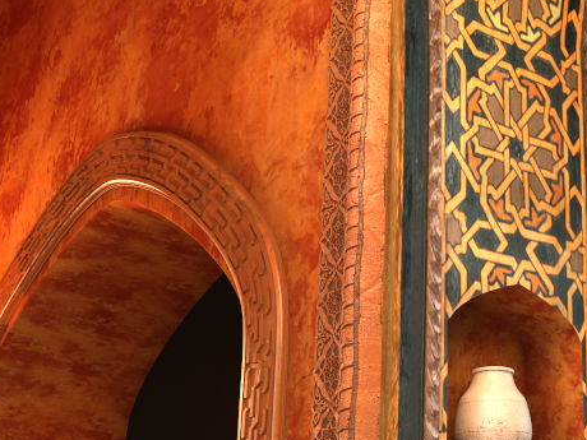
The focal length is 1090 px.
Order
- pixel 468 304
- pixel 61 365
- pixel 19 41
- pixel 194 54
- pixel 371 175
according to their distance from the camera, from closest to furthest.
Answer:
pixel 371 175 < pixel 468 304 < pixel 194 54 < pixel 61 365 < pixel 19 41

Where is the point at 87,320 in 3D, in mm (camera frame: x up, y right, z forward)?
(-500, -987, 5603)

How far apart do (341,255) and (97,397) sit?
297cm

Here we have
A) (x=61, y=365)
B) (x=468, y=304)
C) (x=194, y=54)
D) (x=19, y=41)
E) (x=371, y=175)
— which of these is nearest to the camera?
(x=371, y=175)

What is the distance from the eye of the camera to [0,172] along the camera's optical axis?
611 centimetres

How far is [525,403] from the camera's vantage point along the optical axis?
3.38 meters

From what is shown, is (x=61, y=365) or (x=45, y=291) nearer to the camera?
(x=45, y=291)

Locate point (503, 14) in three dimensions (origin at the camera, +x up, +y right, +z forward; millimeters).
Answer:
(722, 730, 3751)

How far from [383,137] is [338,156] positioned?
21cm

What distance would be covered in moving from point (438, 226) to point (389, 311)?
350 mm

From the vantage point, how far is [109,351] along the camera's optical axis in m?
5.80

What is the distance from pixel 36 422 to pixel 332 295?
2.95m

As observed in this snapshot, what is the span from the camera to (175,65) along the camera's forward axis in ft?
15.1

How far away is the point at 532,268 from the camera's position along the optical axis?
11.6ft

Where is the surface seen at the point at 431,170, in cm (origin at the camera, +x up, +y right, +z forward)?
(16, 44, 337)

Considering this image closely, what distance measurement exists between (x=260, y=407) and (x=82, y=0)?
294 cm

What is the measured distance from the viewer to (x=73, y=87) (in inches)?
217

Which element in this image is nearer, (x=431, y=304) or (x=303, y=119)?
(x=431, y=304)

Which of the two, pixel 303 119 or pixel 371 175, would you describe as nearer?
pixel 371 175

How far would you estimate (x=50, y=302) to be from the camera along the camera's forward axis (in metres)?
5.44

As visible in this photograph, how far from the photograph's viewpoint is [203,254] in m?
5.38

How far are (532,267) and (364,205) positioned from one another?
2.32 ft

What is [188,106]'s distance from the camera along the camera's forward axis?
4.44 m
